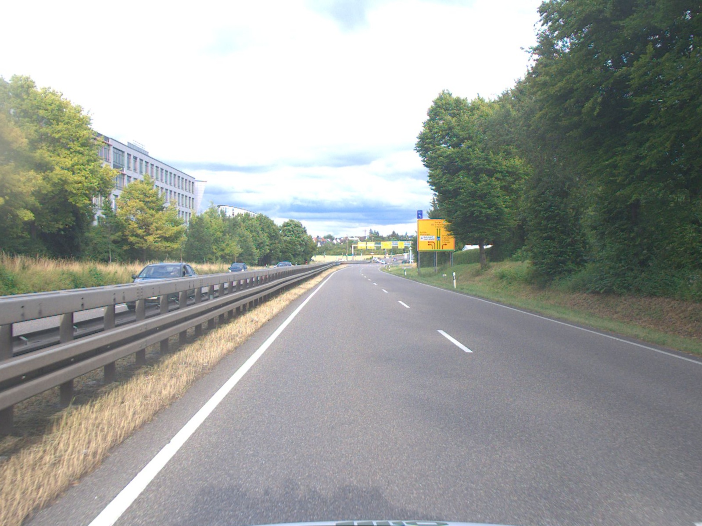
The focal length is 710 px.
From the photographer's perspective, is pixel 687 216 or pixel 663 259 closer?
pixel 687 216

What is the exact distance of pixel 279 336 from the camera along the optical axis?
14452 mm

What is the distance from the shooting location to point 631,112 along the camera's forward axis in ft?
77.3

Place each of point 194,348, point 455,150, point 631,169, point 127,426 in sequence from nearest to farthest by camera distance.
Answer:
point 127,426
point 194,348
point 631,169
point 455,150

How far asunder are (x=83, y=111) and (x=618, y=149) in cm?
3818

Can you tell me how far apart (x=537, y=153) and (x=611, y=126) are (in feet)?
32.0

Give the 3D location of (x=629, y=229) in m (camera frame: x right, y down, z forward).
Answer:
(10.57, -1.24, 26.83)

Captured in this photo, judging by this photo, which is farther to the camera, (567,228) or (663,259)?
(567,228)

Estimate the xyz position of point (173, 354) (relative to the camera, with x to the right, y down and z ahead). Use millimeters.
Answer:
(-2675, 1321, 10694)

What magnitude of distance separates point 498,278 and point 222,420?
42749mm

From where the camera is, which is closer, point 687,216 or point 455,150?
point 687,216

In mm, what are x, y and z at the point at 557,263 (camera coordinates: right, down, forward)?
(10097, 8, 34613)

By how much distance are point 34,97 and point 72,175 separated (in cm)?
556

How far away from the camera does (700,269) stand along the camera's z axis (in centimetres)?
2245

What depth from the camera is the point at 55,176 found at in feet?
152

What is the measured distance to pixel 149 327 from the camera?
876 cm

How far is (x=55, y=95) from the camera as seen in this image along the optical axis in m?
49.8

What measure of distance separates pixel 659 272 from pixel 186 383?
20042 millimetres

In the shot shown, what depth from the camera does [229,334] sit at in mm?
13720

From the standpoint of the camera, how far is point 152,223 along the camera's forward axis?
78.6 m

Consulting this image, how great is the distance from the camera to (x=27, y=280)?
115 feet

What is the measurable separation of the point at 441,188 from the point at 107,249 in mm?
38612

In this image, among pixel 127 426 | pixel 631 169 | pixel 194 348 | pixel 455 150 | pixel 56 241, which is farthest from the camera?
pixel 56 241
